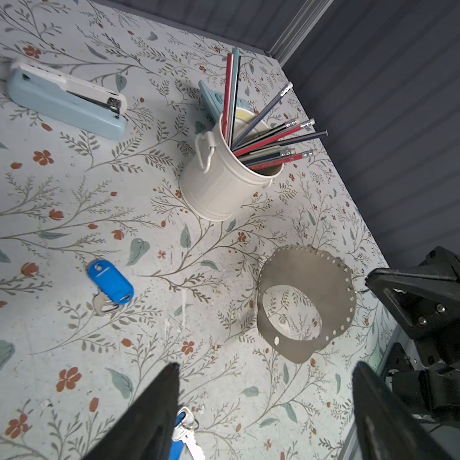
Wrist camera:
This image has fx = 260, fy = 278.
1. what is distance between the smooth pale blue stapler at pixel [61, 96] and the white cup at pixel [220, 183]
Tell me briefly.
They're about 7.1 inches apart.
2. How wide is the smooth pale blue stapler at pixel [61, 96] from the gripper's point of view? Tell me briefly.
My estimate is 1.9 inches.
